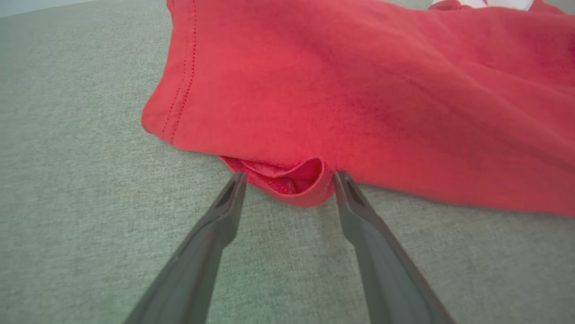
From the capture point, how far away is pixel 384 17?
0.129m

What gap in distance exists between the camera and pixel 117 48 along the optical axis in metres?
0.174

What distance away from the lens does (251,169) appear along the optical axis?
0.122 m

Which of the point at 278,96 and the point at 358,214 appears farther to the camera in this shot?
the point at 278,96

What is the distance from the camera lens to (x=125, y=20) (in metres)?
0.198

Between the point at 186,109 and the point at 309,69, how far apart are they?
0.241 feet

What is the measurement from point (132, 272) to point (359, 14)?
0.599ft

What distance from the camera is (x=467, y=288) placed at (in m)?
0.108

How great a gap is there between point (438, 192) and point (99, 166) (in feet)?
0.652

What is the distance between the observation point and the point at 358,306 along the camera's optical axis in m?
0.102

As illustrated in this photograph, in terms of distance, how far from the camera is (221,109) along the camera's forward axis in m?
0.121

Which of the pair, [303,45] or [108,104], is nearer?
[303,45]

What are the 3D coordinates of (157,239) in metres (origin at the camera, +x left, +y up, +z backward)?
(0.067, -0.035, -0.109)

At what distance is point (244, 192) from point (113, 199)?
79 mm

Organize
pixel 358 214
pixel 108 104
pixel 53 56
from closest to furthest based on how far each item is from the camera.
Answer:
pixel 358 214, pixel 108 104, pixel 53 56

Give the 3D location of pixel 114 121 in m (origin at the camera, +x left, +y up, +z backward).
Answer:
(0.114, 0.032, -0.138)

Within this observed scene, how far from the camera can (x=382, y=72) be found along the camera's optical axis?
113mm

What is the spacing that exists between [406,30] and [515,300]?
0.548 ft

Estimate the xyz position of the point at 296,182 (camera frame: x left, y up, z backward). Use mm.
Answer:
(-5, -6, -117)

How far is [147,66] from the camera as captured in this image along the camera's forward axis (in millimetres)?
162

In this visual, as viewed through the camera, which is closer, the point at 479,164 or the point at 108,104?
the point at 479,164

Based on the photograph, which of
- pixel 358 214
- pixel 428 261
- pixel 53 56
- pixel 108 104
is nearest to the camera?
pixel 358 214

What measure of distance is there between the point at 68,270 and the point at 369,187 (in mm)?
165
